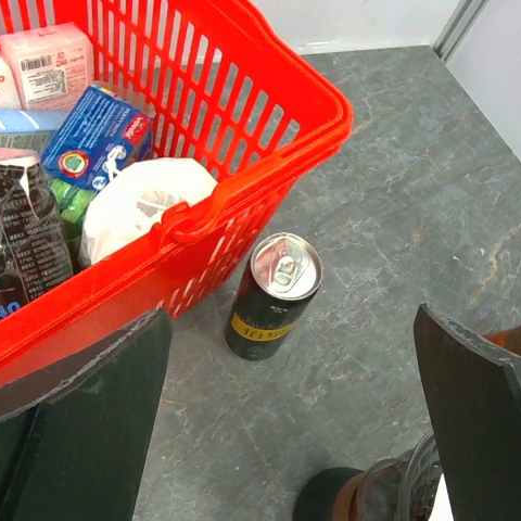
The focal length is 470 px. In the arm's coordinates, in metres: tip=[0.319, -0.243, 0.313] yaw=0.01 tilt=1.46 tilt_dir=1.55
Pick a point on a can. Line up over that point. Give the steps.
Can: pixel (282, 276)
Going straight down, the gripper lands at: (198, 470)
Gap right in the image ≈ 0.033 m
Gap up in the image ≈ 0.109 m
Image right, in the arm's axes = (cos(yaw), sin(yaw)) = (cos(0.01), sin(0.01)) = (1.000, 0.010)
Image up, in the arm's axes = (-sin(yaw), cos(yaw)) = (-0.010, 1.000)
Move = gap right * image right + gap up * image up = 0.033 * (1.000, 0.010) + 0.109 * (-0.010, 1.000) = (0.032, 0.109) m
New position = tip + move = (0.319, -0.243) + (0.032, 0.109) = (0.351, -0.134) m
Distance to move = sqrt(0.032^2 + 0.109^2) = 0.114 m
Already lined up (within 0.02 m)? 0.114 >= 0.02, so no
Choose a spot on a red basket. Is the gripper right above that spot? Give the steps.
Red basket: pixel (231, 80)
Going straight down, the gripper lands at: (198, 470)
Gap right in the image ≈ -0.023 m, ignoring height (the point only appears right of the landing spot because of the viewpoint)
Gap up in the image ≈ 0.247 m
Image right, in the arm's axes = (cos(yaw), sin(yaw)) = (cos(0.01), sin(0.01)) = (1.000, 0.010)
Image up, in the arm's axes = (-sin(yaw), cos(yaw)) = (-0.010, 1.000)
Move = gap right * image right + gap up * image up = -0.023 * (1.000, 0.010) + 0.247 * (-0.010, 1.000) = (-0.025, 0.247) m
New position = tip + move = (0.319, -0.243) + (-0.025, 0.247) = (0.294, 0.004) m
Distance to move = sqrt((-0.025)^2 + 0.247^2) = 0.248 m
Lined up (within 0.02 m)? 0.248 >= 0.02, so no
